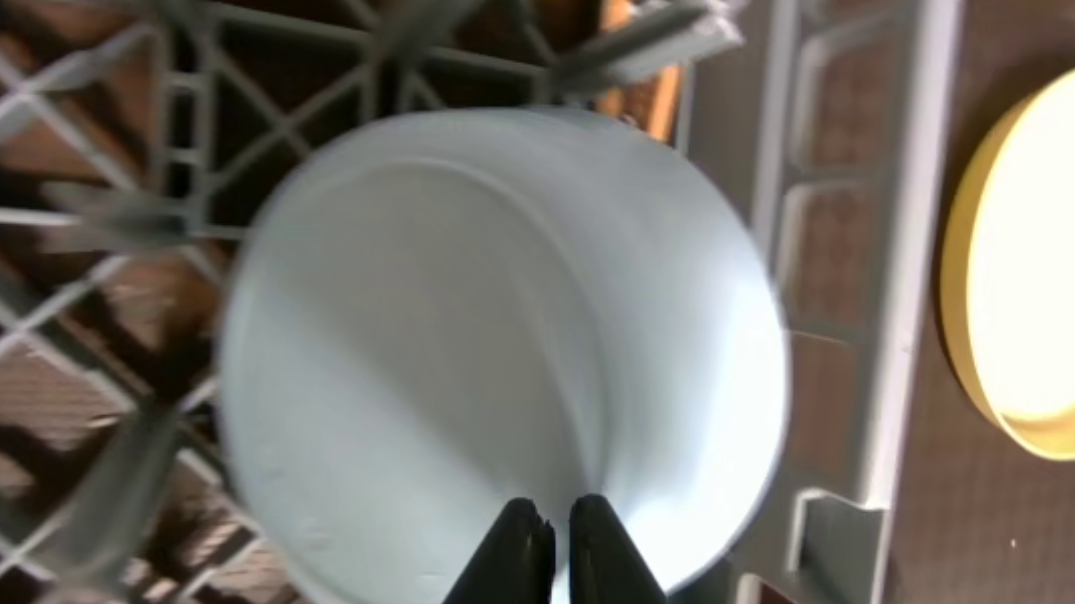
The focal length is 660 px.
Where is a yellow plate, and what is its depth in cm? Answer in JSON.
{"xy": [1063, 248], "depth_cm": 32.5}
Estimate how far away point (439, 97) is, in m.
0.187
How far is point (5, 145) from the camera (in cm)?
15.1
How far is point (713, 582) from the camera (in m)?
0.201
